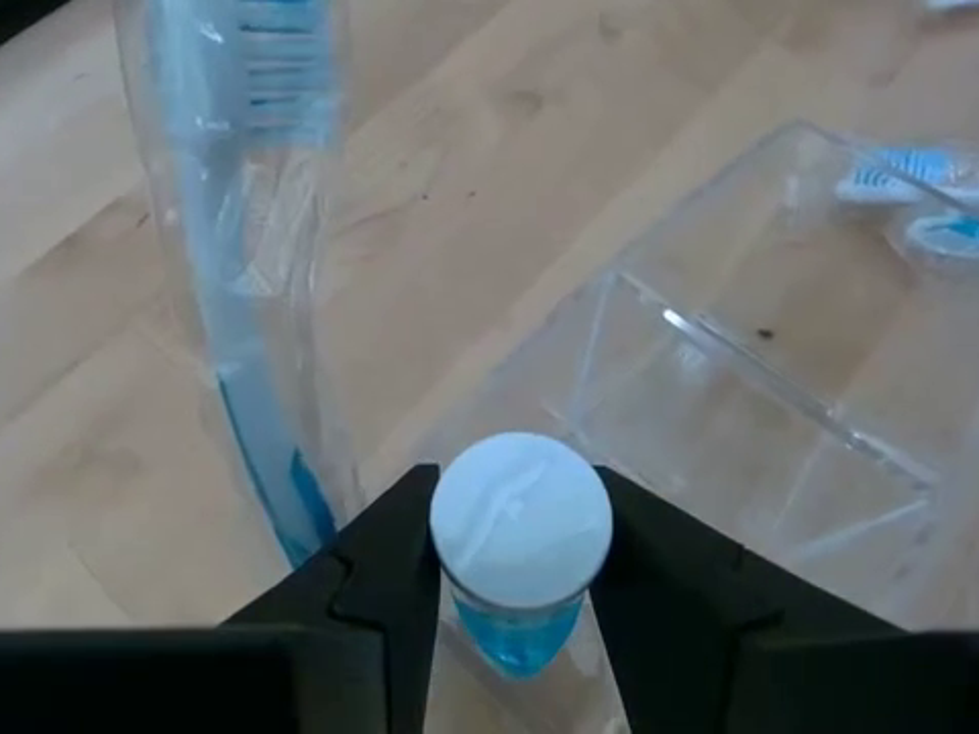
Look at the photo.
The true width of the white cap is two centimetres.
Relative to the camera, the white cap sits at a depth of eight centimetres.
